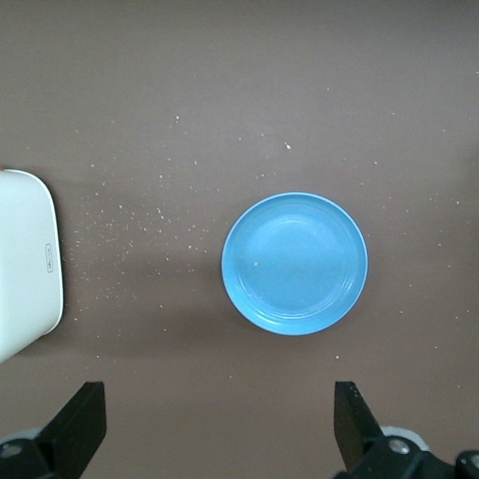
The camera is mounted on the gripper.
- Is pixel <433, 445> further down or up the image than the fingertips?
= down
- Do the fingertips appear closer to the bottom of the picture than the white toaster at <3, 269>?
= yes
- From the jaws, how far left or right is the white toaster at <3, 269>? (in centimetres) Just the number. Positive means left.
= 24.8
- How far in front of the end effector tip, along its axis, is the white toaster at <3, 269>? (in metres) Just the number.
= 0.247
